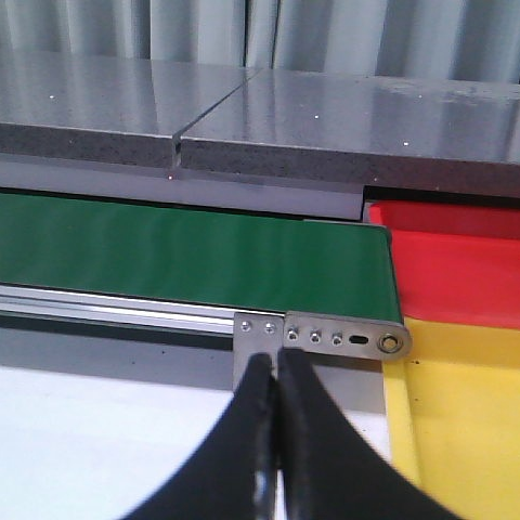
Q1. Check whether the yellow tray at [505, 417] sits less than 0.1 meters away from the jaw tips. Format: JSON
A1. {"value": false}

